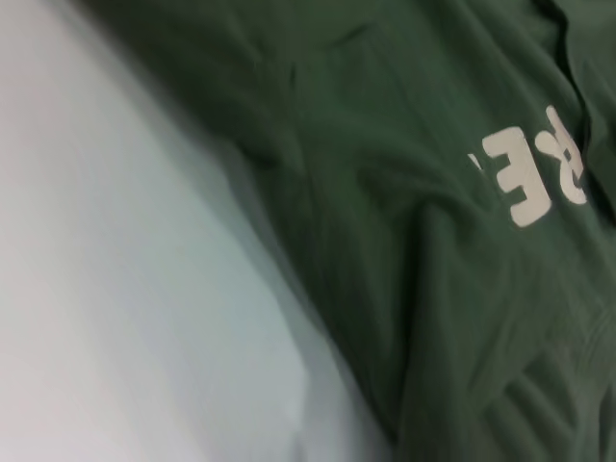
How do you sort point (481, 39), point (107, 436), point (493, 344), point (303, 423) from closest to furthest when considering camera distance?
point (107, 436) < point (303, 423) < point (493, 344) < point (481, 39)

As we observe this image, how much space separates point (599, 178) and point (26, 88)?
1.092 feet

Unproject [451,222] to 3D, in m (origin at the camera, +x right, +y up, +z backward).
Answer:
(0.062, 0.005, -0.245)

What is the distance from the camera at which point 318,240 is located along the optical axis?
0.21 m

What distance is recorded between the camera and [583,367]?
31.3 cm

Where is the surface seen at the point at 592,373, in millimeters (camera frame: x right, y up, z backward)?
(156, -74, -317)

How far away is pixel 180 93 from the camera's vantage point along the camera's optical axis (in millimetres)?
193

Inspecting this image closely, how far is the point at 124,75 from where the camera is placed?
0.20m

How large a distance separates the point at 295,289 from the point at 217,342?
0.125ft

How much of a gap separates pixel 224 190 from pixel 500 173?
0.17 meters

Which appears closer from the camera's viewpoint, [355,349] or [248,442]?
[248,442]

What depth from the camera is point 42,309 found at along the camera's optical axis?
0.536 feet

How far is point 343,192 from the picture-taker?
0.22 m

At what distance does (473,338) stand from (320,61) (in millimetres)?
127

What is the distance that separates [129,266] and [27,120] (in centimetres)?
5.2

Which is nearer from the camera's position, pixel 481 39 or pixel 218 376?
pixel 218 376

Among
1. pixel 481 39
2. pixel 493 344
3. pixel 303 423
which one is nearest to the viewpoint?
pixel 303 423

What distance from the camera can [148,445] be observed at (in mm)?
170

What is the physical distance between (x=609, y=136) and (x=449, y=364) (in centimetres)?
23.7

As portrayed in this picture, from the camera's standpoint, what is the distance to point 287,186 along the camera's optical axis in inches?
8.06

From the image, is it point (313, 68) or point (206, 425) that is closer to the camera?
point (206, 425)

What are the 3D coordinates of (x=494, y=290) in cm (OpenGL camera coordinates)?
(8.2, -2.4, -25.3)

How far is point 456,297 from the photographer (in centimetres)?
23.5
